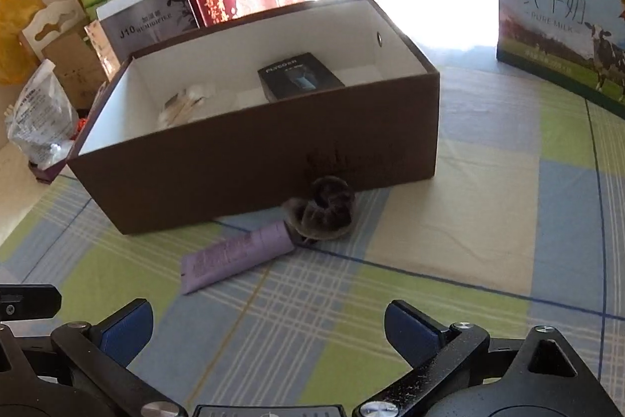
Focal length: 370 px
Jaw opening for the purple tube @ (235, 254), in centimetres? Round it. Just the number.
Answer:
3
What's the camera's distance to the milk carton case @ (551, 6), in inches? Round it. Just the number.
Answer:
12
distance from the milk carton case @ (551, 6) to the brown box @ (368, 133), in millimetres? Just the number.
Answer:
338
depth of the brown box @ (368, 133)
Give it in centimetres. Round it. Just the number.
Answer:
30
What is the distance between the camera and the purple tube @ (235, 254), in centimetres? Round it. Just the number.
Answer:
32
